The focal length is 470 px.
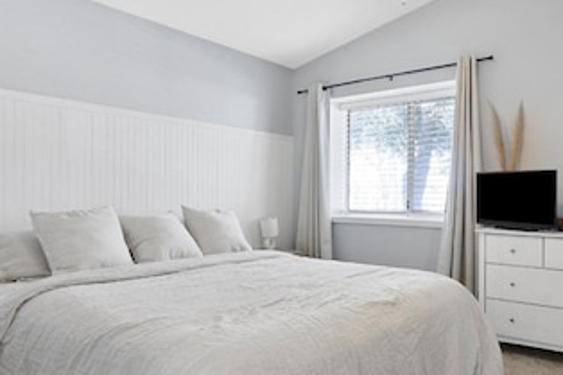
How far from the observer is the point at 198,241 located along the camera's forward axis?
12.0 ft

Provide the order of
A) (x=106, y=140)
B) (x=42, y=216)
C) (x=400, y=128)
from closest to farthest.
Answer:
1. (x=42, y=216)
2. (x=106, y=140)
3. (x=400, y=128)

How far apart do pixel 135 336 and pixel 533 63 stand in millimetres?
3383

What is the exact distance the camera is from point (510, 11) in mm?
3623

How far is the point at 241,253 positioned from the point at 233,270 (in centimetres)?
58

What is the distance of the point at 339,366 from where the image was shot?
1595mm

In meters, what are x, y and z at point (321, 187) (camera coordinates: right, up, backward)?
(0.43, -0.01, -4.71)

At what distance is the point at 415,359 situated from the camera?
194cm

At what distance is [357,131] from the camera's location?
484 cm

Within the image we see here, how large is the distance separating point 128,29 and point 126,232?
156 cm

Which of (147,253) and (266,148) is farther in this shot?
(266,148)

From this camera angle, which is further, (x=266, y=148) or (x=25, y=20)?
(x=266, y=148)

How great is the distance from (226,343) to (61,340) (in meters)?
0.82

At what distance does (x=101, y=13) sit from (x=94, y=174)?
1167mm

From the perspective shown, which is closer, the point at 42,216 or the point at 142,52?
the point at 42,216

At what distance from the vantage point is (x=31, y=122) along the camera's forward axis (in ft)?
10.7

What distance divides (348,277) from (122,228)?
5.45 feet

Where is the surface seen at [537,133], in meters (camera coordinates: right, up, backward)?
(1.99, 0.42, -3.45)

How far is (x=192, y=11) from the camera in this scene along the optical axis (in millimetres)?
3837

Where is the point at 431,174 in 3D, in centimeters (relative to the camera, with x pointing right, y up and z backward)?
(140, 11, -422)

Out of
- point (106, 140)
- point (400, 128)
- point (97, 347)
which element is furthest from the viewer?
point (400, 128)

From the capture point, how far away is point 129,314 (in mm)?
1913

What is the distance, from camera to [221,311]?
192 cm
